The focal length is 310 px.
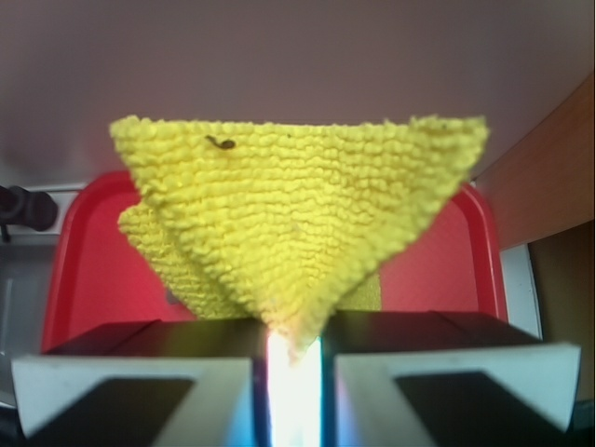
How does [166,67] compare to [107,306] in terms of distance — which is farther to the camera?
[107,306]

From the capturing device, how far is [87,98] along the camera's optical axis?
0.716 feet

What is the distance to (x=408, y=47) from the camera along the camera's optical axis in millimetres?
176

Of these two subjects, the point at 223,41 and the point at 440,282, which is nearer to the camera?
the point at 223,41

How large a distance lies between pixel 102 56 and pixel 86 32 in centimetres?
1.8

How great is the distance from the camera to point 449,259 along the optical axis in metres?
0.272

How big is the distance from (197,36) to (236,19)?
0.086 feet

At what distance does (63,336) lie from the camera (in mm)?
275

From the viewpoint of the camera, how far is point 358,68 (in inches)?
7.59

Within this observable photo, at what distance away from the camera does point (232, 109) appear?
0.750 ft

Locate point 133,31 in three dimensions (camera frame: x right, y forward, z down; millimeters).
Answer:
(-87, 170, -115)

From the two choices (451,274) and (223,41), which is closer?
(223,41)

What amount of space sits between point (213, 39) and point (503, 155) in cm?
25.2

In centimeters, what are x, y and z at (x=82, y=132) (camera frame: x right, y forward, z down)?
(-17.2, 25.3, -8.2)

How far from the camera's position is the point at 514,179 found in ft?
0.797

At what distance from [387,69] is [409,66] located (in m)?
0.013

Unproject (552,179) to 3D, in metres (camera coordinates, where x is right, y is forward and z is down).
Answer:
(0.193, 0.204, -0.035)

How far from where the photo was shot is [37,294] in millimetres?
309

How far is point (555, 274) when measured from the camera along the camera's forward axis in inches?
9.67

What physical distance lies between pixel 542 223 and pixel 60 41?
13.74 inches

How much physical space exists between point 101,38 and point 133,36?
0.021 meters
